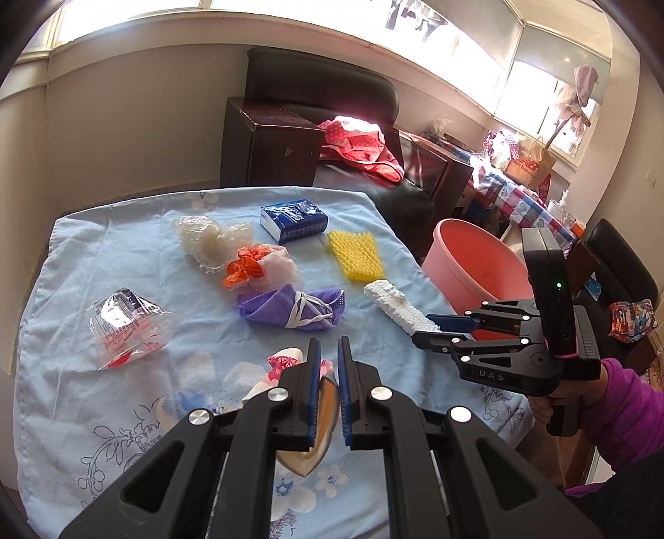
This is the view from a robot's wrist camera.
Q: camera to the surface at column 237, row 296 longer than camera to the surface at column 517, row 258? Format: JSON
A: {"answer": false}
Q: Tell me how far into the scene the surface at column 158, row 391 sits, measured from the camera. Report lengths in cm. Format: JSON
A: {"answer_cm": 15.3}
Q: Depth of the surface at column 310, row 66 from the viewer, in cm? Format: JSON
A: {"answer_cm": 82.8}
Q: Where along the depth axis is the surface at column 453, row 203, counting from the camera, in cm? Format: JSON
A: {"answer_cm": 100.7}
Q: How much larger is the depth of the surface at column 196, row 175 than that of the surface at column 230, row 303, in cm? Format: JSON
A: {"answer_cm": 90.0}
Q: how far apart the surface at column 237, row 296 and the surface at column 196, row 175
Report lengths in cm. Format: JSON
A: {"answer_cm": 122.4}
